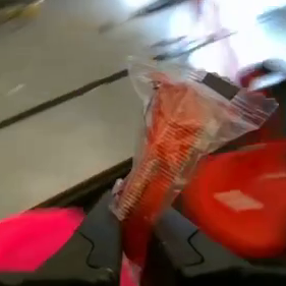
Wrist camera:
Q1. Depth difference? the spot at (178, 25) vs. the red candy at pixel (170, 132).
Options: 434.7cm | 86.6cm | 148.3cm | 253.9cm
A1. 253.9cm

Q2. Depth difference? the spot at (253, 235) vs. the spot at (142, 208).
Options: 17.7cm | 29.2cm
A2. 29.2cm

Q3. Depth difference? the spot at (284, 249) vs. the spot at (55, 218).
Options: 19.3cm | 39.9cm | 9.3cm | 82.4cm
A3. 9.3cm

Q4. Depth difference? the spot at (240, 205) vs. the spot at (205, 134).
Options: 56.7cm | 31.8cm | 101.1cm
A4. 31.8cm

Q5. how far is it the spot at (142, 208) to the red candy at pixel (170, 132)
Answer in centimetres.
A5. 2.0cm.

Q6. Give the 3D distance separating the spot at (240, 205) and the spot at (284, 249).
Options: 6.3cm | 14.9cm | 4.1cm | 9.7cm
A6. 6.3cm

Q7. Report the point-to-point distance between the spot at (205, 134) and the spot at (178, 25).
Options: 569.6cm | 128.2cm | 270.2cm
A7. 270.2cm

